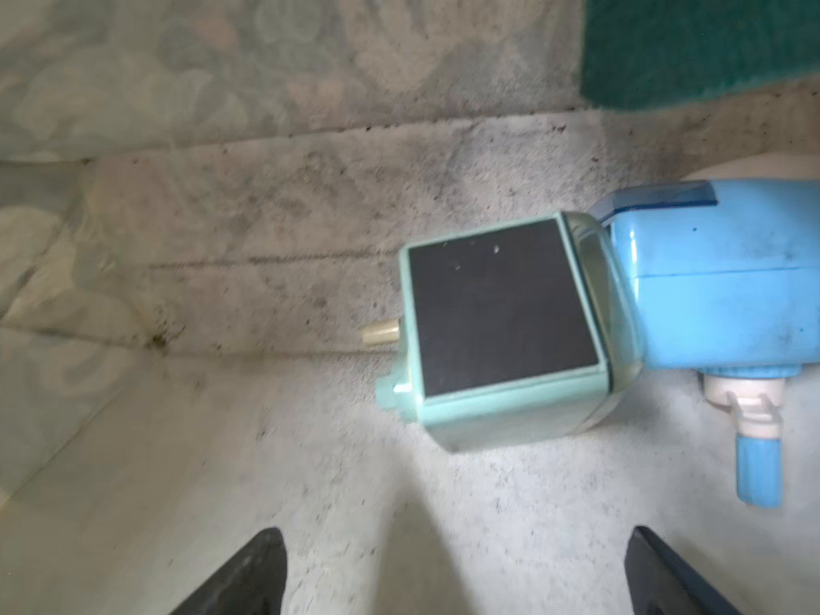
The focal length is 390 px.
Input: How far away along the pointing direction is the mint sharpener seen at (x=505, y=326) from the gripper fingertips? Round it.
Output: Approx. 3 centimeters.
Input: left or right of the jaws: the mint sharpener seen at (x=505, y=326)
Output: Right.
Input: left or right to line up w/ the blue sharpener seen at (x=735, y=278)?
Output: Right.
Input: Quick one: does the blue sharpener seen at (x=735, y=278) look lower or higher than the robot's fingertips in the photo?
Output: Higher.
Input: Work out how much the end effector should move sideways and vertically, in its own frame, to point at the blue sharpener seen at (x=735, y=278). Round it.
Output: Right: 8 centimeters / up: 5 centimeters.
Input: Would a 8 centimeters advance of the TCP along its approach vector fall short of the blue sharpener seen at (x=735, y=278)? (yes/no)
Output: No.
